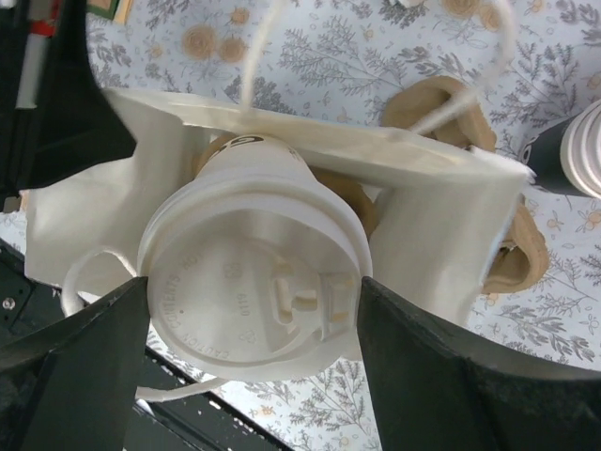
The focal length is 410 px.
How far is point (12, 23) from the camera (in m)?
0.127
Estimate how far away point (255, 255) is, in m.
0.135
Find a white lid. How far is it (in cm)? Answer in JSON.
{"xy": [254, 262], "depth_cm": 13.6}
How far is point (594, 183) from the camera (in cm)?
31.1
